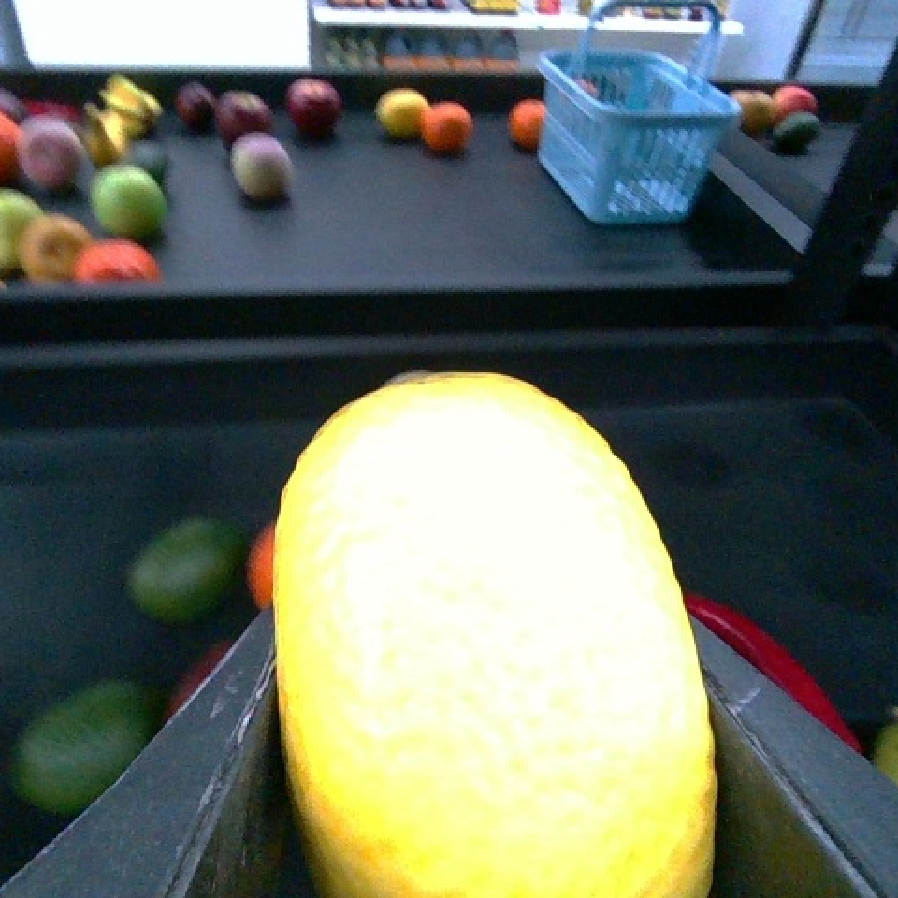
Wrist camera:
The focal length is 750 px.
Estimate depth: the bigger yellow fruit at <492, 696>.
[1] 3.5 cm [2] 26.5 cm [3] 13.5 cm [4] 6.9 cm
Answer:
[4] 6.9 cm
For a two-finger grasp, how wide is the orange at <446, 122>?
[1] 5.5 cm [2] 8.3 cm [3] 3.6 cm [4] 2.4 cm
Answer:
[2] 8.3 cm
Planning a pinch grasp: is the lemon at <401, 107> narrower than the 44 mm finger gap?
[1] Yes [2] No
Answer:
[2] No
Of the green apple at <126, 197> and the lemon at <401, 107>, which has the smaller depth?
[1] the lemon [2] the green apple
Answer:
[2] the green apple
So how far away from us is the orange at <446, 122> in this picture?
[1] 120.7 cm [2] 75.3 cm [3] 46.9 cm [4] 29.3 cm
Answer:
[1] 120.7 cm
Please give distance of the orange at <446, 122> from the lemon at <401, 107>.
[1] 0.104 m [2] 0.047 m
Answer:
[1] 0.104 m
